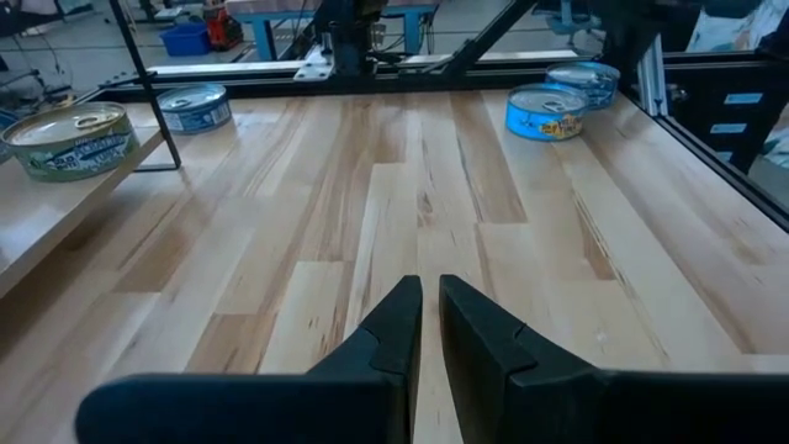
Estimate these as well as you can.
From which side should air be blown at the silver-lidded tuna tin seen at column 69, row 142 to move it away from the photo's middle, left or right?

right

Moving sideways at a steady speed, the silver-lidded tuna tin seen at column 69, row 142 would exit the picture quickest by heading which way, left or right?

left

